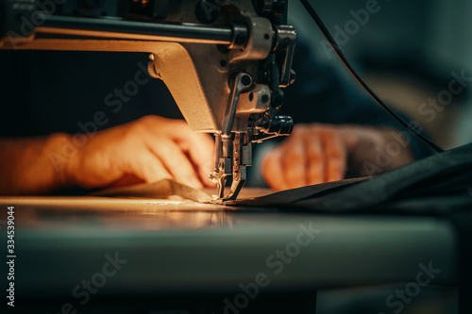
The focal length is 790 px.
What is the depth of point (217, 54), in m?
0.614
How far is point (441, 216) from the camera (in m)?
0.503
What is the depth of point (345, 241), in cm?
48.5
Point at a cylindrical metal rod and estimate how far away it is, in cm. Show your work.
Pixel: (136, 30)
Endpoints: (38, 26), (232, 36)
Apparent span = √((232 − 38)² + (36 − 26)²) = 194 px
Physical span ≈ 14.0 cm
Distance = focal length × physical span ÷ apparent span = 790 × 14.0 ÷ 194 = 57.0 cm
